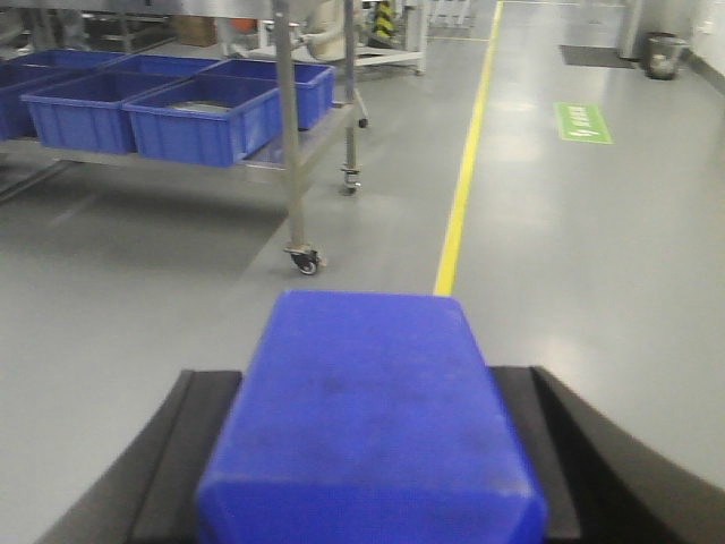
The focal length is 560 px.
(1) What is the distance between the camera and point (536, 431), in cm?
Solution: ~9.4 cm
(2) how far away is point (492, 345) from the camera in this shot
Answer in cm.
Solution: ~161.6 cm
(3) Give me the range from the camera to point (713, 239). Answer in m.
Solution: ~2.135 m
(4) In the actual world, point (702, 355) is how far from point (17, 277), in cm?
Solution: ~216.0 cm
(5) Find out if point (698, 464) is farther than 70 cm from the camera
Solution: yes
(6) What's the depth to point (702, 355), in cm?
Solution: ~158.2 cm
